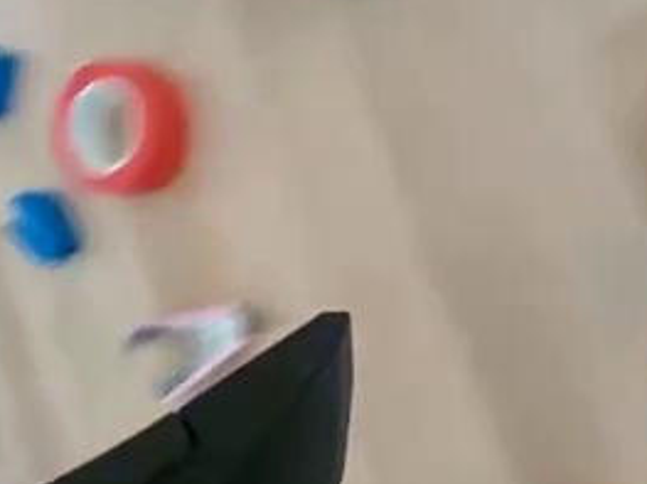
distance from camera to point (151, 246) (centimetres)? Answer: Close to 40.9 cm.
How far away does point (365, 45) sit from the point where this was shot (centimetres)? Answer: The camera is 34.0 cm from point (365, 45).
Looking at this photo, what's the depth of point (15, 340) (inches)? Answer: Around 18.2 in.
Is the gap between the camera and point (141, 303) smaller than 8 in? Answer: No.
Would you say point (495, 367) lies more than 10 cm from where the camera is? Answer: Yes.
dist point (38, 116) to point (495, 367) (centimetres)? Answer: About 27.6 cm.
